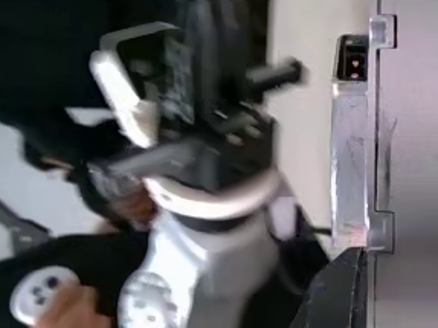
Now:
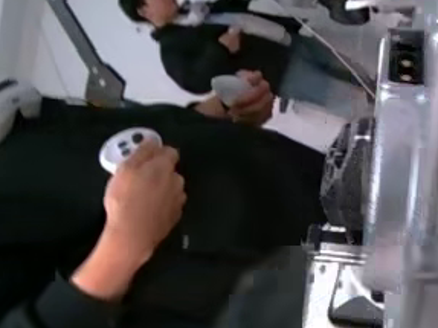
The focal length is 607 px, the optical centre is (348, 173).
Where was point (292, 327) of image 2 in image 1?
on the gripper
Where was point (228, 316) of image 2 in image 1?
on the gripper
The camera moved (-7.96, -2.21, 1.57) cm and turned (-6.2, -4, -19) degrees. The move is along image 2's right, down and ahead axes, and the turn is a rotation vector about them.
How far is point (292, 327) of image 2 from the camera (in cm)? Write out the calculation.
Same point in image 1: it moves with the camera, so can't triangulate
Estimated depth ≈ 7.6 cm
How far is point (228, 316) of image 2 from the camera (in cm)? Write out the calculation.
Same point in image 1: it moves with the camera, so can't triangulate
Estimated depth ≈ 7.8 cm
